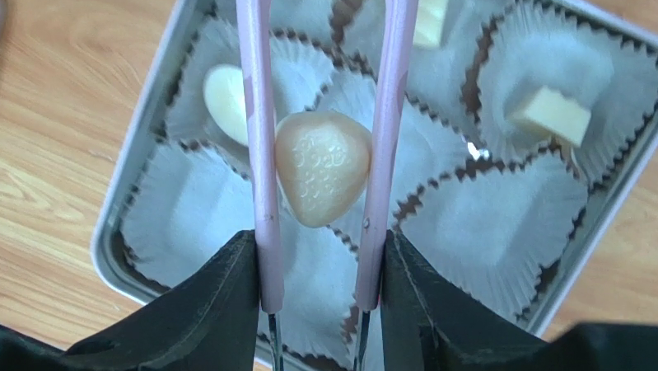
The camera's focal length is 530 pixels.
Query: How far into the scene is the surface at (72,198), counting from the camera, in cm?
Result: Roughly 28.1 cm.
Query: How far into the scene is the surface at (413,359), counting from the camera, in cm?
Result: Roughly 8.2 cm.
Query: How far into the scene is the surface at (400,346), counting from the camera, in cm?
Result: Roughly 9.6 cm.
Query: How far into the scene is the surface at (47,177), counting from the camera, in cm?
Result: Roughly 28.1 cm.
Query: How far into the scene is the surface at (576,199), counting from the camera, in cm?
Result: Roughly 21.7 cm.
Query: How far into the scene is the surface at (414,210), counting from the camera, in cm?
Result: Roughly 22.8 cm.
